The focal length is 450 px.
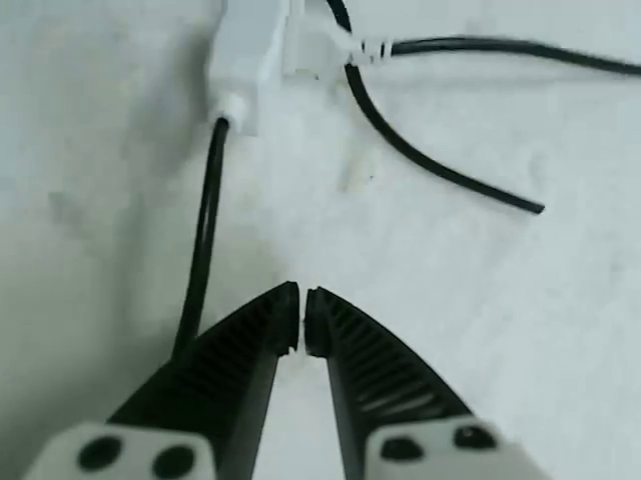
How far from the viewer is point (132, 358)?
145mm

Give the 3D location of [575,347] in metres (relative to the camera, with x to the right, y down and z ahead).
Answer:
(0.092, 0.040, 0.171)

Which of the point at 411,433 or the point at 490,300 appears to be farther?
the point at 490,300

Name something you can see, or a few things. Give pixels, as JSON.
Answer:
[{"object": "white plug", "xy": [245, 60]}]

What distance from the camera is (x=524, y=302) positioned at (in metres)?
0.17

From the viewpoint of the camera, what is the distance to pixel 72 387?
140 millimetres

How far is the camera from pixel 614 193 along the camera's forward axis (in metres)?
0.19

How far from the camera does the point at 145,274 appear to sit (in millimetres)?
152

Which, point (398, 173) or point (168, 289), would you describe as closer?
point (168, 289)

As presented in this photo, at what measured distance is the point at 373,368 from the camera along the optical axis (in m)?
0.10

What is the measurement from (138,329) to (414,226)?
0.10 meters

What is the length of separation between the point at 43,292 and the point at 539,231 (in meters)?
0.18

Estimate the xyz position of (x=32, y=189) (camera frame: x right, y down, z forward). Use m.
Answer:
(-0.101, -0.017, 0.153)

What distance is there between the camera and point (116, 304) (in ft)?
0.48

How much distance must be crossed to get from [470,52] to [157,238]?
5.97 inches

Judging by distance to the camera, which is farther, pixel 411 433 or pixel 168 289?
pixel 168 289

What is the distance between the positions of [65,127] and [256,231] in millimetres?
77

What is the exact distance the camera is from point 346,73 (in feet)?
0.60
